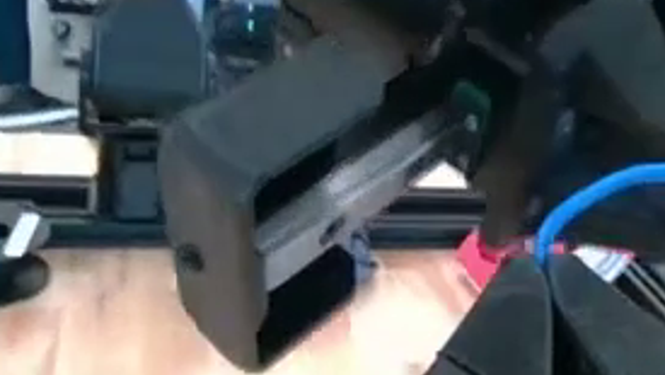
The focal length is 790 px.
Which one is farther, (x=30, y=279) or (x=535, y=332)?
(x=30, y=279)

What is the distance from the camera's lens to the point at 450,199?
0.68 metres

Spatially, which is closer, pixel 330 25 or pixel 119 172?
pixel 330 25

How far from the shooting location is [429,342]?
1.725ft

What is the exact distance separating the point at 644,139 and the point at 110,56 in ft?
1.41

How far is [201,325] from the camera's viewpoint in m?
0.15

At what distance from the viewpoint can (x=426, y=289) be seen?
58.3 centimetres

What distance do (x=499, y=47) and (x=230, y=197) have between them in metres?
0.06

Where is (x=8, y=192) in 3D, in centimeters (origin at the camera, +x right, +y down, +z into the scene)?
(-23.1, 0.3, 61.3)

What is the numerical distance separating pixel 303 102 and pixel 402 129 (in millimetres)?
33

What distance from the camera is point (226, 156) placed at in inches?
4.51

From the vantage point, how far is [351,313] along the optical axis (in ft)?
1.80

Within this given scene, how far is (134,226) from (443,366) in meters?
0.54

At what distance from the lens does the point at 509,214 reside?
16.8 centimetres

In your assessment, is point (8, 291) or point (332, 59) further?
point (8, 291)

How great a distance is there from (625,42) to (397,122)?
0.156 ft

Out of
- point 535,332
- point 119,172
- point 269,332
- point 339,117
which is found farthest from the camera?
point 119,172

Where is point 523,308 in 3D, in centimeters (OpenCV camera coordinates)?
(2.1, 1.3, 8.2)

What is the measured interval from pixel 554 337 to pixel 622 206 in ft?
0.27

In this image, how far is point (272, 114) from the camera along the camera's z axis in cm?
12.0

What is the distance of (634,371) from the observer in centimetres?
6.7

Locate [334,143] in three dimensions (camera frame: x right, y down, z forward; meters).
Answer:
(0.001, -0.008, 0.136)

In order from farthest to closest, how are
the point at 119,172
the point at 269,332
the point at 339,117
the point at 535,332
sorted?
the point at 119,172, the point at 269,332, the point at 339,117, the point at 535,332
